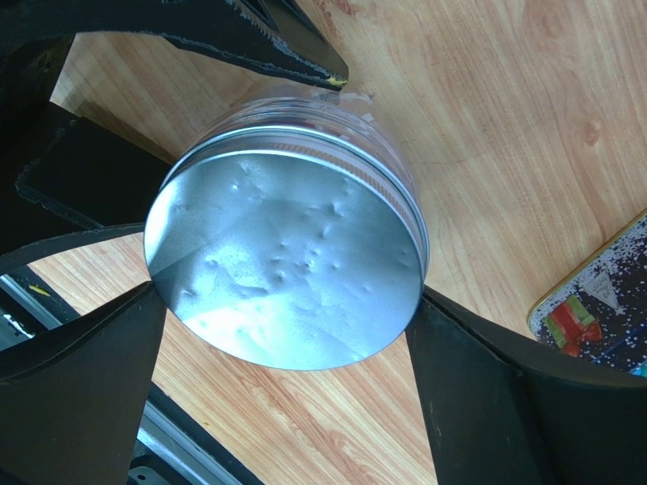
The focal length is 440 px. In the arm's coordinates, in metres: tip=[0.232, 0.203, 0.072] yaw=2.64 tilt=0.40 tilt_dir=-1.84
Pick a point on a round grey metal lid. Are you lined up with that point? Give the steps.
Round grey metal lid: at (280, 248)
Spot straight below the gripper: (280, 290)
Error right in the picture ≈ 0.002 m
Error up in the picture ≈ 0.029 m
Picture right, in the arm's axes = (cos(yaw), sin(yaw)) = (cos(2.64), sin(2.64)) = (-0.877, 0.481)
Picture up, in the arm's axes = (-sin(yaw), cos(yaw)) = (-0.481, -0.877)
Move = error right · picture right + error up · picture up = 0.002 · (-0.877, 0.481) + 0.029 · (-0.481, -0.877) = (-0.016, -0.024) m
Target = tip + move = (0.232, 0.203) + (-0.016, -0.024) = (0.216, 0.179) m
Distance to move = √((-0.016)² + (-0.024)²) = 0.029 m
Lined up (within 0.02 m)? 0.029 ≥ 0.02, so no
